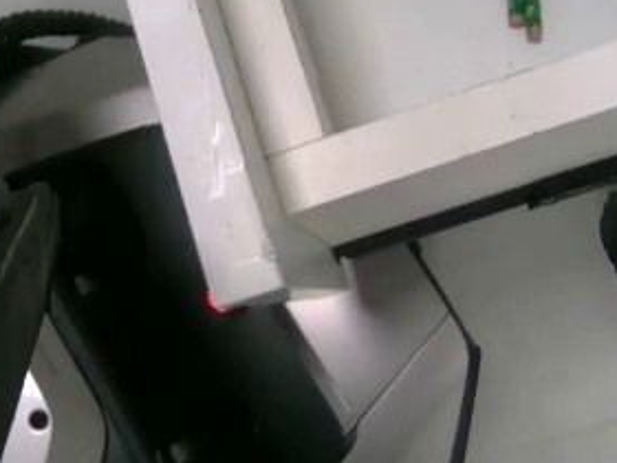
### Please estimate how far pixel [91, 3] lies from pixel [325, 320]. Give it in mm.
509 millimetres.

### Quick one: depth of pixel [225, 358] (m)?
0.514 metres.

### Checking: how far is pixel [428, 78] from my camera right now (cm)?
32.9 centimetres.

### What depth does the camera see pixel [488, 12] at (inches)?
13.0 inches.

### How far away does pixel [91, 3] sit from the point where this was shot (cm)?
79.6 centimetres.

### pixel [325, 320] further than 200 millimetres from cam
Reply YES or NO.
YES.

